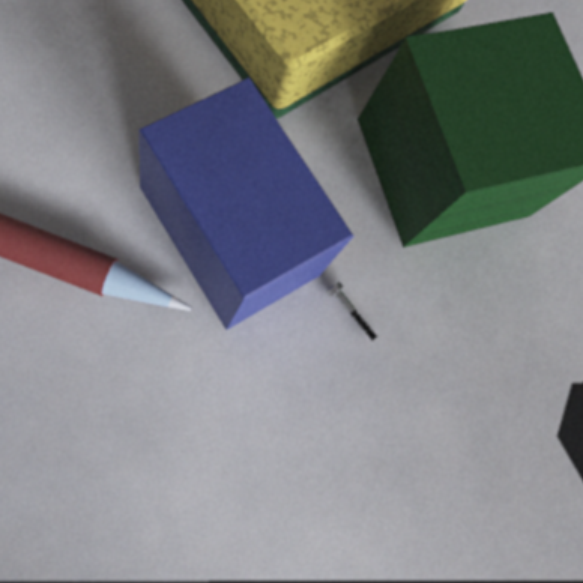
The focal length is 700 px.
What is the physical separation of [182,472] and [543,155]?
0.134 m

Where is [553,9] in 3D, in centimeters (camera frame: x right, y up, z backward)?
(10.1, 10.9, -27.2)

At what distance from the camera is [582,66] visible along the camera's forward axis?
0.267m

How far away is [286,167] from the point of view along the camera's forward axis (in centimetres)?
18.7

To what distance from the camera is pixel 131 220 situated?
21.7 centimetres

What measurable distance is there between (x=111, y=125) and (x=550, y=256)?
154 millimetres

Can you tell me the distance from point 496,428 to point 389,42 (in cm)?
13.3

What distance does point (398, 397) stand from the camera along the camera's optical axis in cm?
22.1

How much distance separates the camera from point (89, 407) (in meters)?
0.201

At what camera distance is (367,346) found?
223 mm

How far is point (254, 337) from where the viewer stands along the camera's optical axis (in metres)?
0.216

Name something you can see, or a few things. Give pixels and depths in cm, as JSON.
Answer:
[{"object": "marker", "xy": [3, 236], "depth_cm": 19.6}, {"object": "bolt", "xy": [350, 308], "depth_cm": 22.0}, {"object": "block", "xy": [238, 202], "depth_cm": 18.2}]

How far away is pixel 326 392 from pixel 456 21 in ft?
0.485

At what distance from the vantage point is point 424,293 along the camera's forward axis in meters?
0.231

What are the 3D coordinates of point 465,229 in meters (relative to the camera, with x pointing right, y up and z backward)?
(0.057, 0.021, -0.234)
